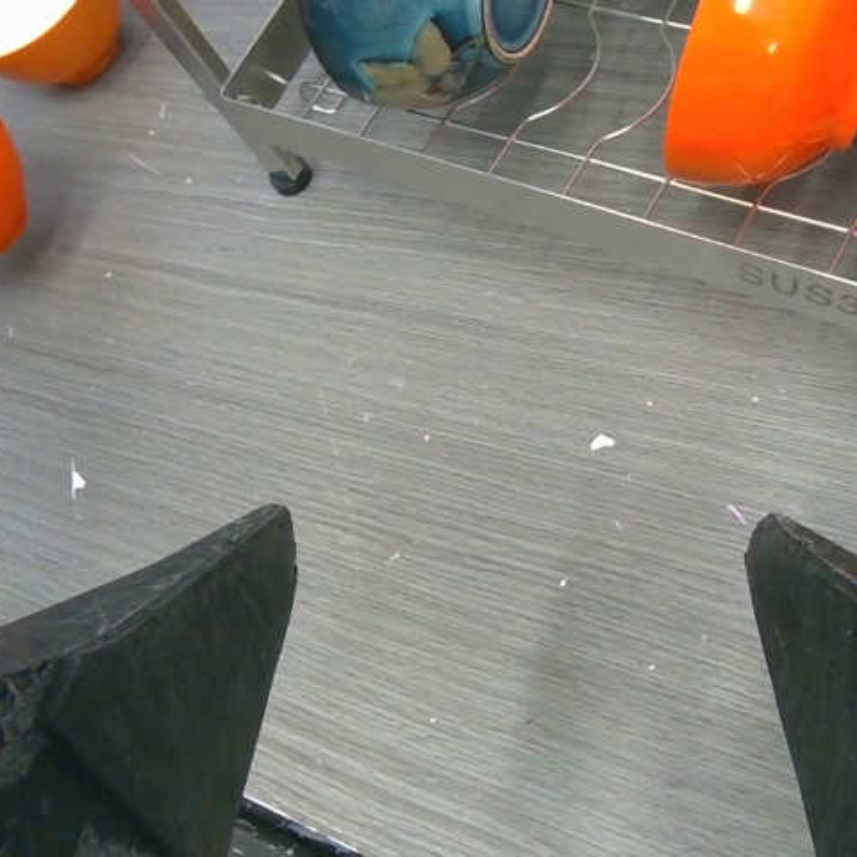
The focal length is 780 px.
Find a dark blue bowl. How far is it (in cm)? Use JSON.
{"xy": [415, 54], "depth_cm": 30.7}
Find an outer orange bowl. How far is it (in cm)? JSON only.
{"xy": [68, 52], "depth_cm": 47.3}
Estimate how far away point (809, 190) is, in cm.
35.2
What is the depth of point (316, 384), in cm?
38.7
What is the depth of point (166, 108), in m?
0.485
